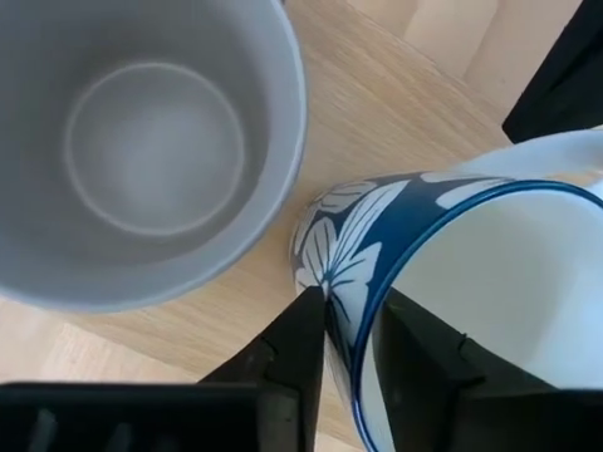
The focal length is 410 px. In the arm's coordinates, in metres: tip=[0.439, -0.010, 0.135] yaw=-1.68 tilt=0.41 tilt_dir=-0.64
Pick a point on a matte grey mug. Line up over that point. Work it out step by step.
Matte grey mug: at (101, 138)
Going straight down, the gripper lands at: (342, 301)
Error right in the picture ≈ -0.084 m
Error up in the picture ≈ 0.061 m
Picture right, in the arm's axes = (cos(yaw), sin(yaw)) = (cos(-1.68), sin(-1.68)) = (-0.109, -0.994)
Picture up, in the arm's axes = (-sin(yaw), cos(yaw)) = (0.994, -0.109)
Move = error right × picture right + error up × picture up = -0.084 × (-0.109, -0.994) + 0.061 × (0.994, -0.109) = (0.070, 0.077) m
New position = tip + move = (0.439, -0.010) + (0.070, 0.077) = (0.509, 0.067) m
Distance to move = √(0.070² + 0.077²) = 0.104 m
Lined up already (within 0.02 m)? 0.104 ≥ 0.02, so no
